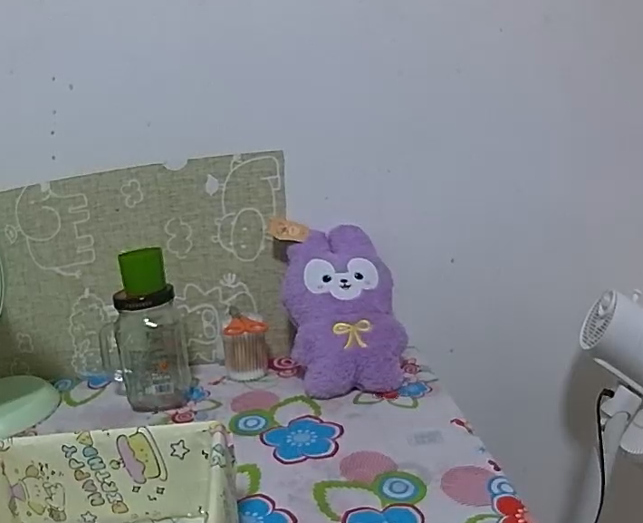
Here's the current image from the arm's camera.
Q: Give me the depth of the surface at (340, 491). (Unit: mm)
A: around 446 millimetres
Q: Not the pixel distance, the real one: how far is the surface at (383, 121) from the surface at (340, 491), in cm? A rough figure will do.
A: around 48 centimetres
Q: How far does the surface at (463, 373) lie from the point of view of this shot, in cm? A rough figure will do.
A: around 82 centimetres
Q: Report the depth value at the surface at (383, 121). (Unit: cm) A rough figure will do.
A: around 73 centimetres
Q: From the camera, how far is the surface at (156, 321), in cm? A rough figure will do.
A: around 60 centimetres
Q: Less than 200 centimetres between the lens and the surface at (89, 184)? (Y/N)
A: Y
